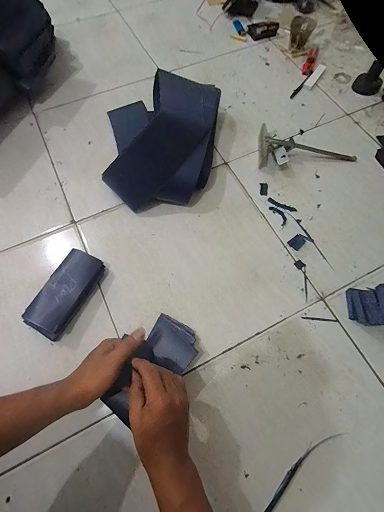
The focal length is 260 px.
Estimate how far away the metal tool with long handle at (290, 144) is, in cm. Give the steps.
Opposite edges: (258, 163), (356, 157)
True size ≈ 24.7 cm
Size in the image = √((356 − 258)² + (163 − 157)²) = 98 px
Distance from the camera = focal length × true size / size in the image = 260 × 24.7 / 98 = 65.5 cm
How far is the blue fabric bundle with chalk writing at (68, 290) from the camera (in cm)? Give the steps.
Opposite edges: (92, 255), (36, 331)
True size ≈ 18.6 cm
Size in the image = √((92 − 36)² + (331 − 255)²) = 94 px
Distance from the camera = focal length × true size / size in the image = 260 × 18.6 / 94 = 51.4 cm
